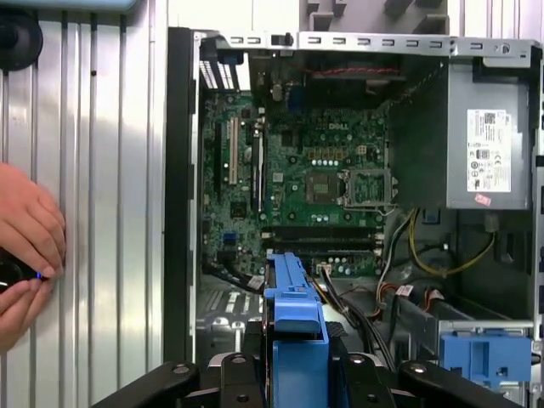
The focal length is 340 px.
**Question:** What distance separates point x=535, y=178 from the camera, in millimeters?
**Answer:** Estimated at 309 mm.

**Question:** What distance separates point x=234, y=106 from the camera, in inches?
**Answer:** It's about 17.7 in away.

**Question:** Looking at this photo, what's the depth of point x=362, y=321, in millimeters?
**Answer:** 389 mm or so.

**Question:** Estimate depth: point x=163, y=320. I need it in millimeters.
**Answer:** Close to 292 mm.

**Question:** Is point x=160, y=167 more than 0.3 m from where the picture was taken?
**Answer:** yep

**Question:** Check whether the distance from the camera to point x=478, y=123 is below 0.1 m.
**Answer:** nope

